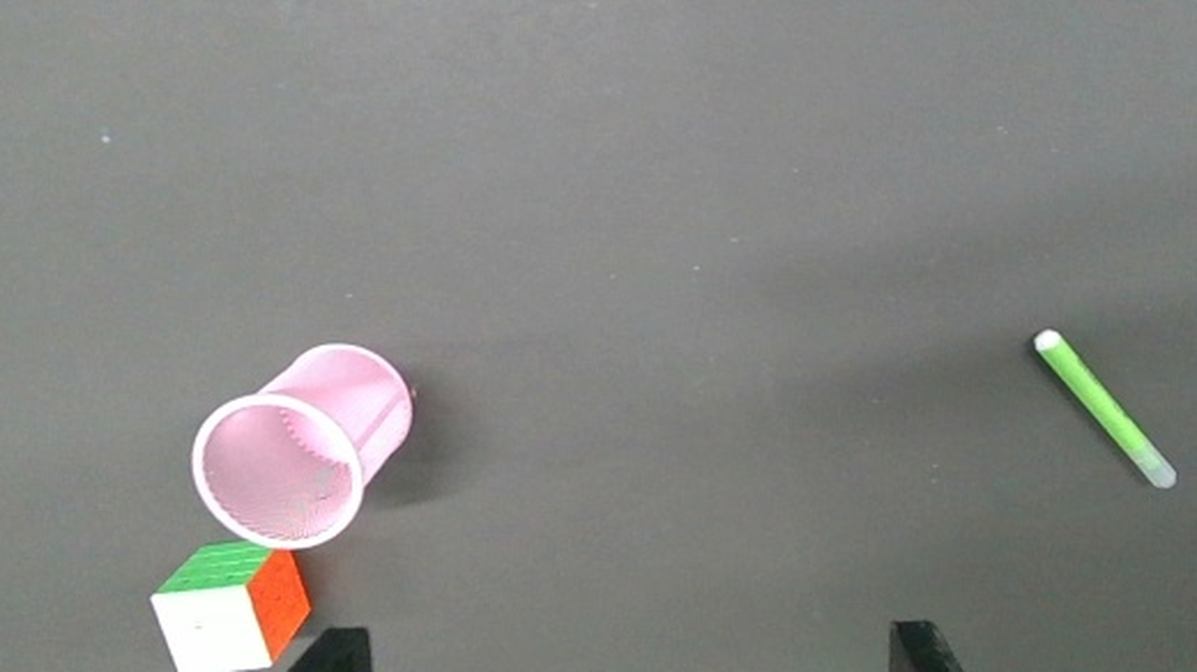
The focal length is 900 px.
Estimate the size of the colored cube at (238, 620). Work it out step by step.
Actual span ≈ 8.8 cm
Endpoints: (211, 546), (256, 669)
Span in the image = √((256 - 211)² + (669 - 546)²) = 131 px
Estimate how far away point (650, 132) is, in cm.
50.3
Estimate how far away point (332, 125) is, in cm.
50.6
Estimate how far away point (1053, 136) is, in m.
0.50
